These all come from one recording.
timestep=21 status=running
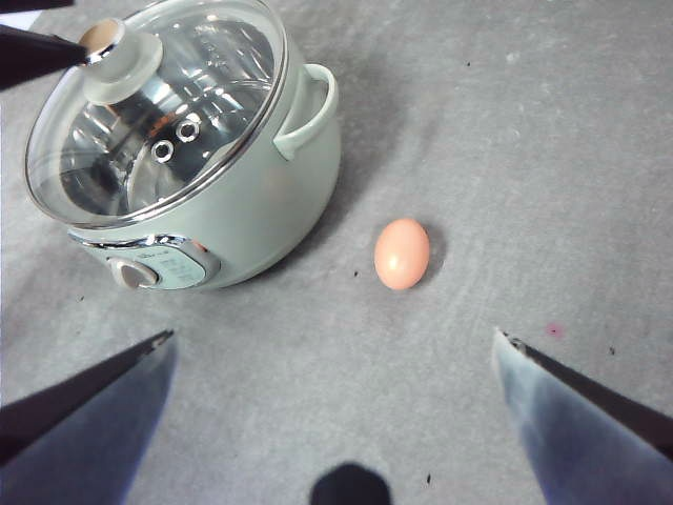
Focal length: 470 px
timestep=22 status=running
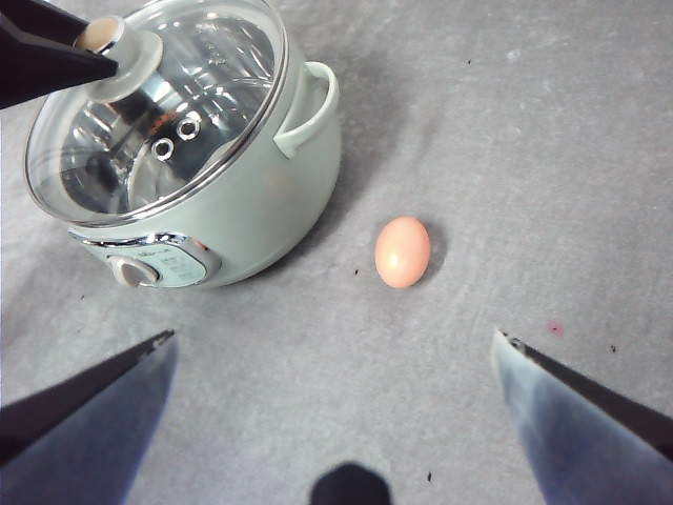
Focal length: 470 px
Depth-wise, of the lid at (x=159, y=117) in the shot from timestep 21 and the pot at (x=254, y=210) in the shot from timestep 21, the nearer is the pot.
